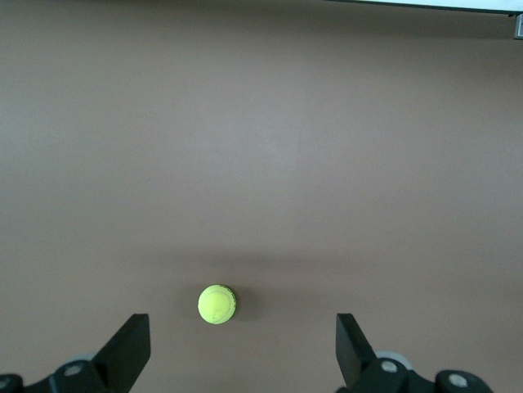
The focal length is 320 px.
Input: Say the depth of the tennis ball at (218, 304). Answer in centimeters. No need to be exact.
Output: 55 cm.
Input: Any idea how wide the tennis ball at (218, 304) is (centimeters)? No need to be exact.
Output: 7 cm.
